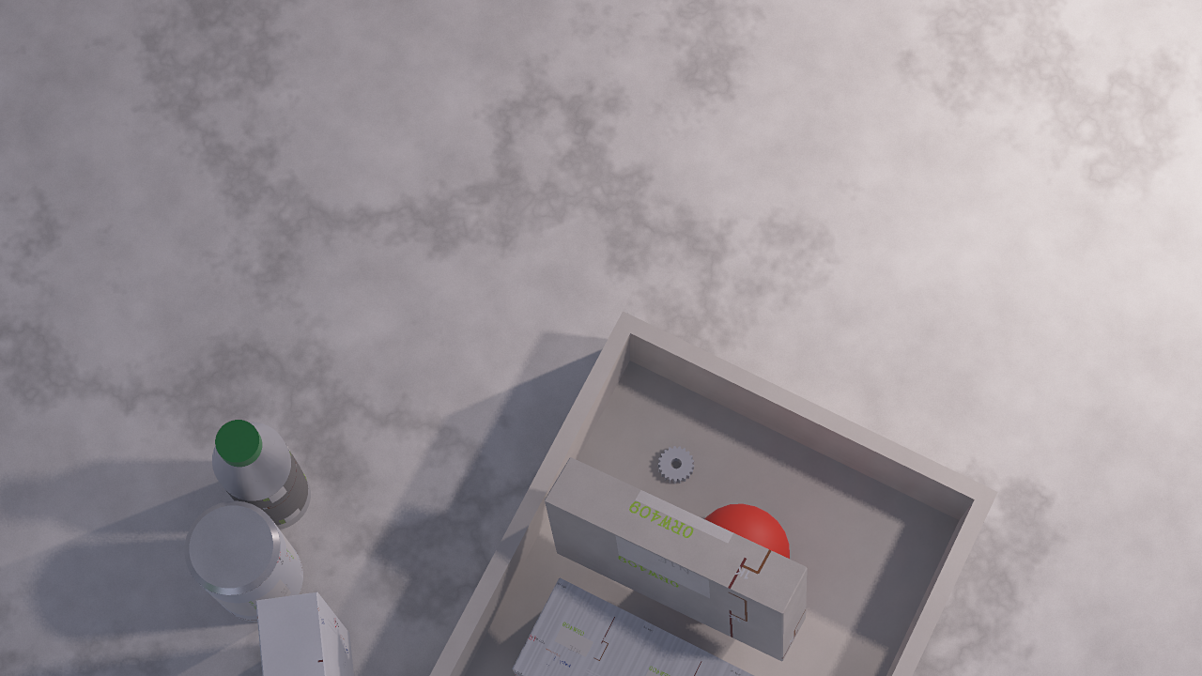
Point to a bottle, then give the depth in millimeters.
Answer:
[260,470], 1466 millimeters

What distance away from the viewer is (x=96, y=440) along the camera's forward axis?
5.304 feet

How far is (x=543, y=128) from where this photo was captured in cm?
168.7

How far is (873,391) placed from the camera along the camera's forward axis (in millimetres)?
1623

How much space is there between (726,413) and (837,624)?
17.9 centimetres

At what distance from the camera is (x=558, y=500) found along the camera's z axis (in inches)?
57.09

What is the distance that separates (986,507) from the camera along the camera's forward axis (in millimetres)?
1520

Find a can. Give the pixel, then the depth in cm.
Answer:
(241, 558), 146.6 cm

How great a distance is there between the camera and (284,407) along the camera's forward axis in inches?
63.90

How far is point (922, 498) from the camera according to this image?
62.33 inches

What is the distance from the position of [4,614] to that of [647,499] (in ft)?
1.64

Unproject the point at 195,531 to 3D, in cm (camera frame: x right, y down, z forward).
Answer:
(-27.9, 13.4, 147.1)

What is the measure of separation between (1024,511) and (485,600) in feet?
1.35

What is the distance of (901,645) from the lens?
1.55 m

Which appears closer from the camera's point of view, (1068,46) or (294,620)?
(294,620)

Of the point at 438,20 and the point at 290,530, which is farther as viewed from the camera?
the point at 438,20

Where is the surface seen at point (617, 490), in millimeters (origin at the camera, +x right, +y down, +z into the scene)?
(11, 104, 1451)

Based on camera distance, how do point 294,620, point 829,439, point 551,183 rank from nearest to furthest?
point 294,620 → point 829,439 → point 551,183

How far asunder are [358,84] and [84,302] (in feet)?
0.90
